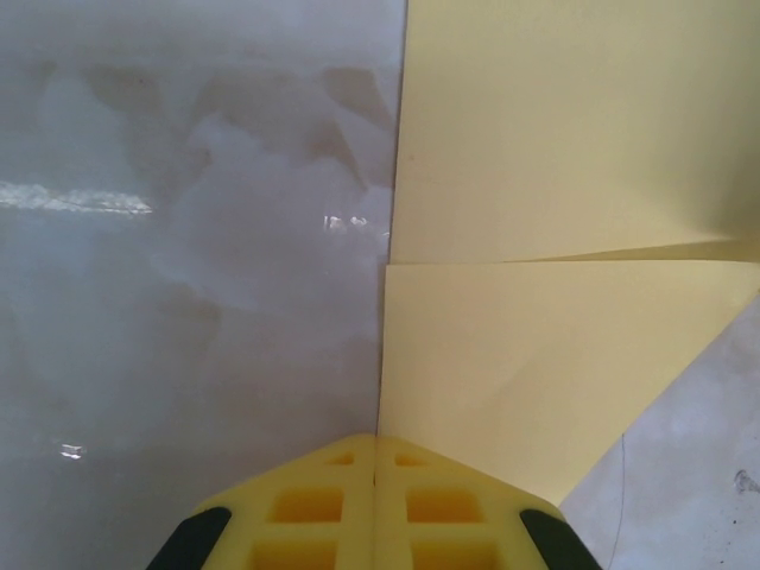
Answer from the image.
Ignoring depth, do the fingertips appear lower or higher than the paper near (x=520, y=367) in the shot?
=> lower
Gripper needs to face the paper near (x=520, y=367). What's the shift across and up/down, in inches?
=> 1.2 right / 0.5 up
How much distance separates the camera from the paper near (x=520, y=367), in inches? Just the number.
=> 3.9
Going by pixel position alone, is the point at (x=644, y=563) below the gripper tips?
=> yes
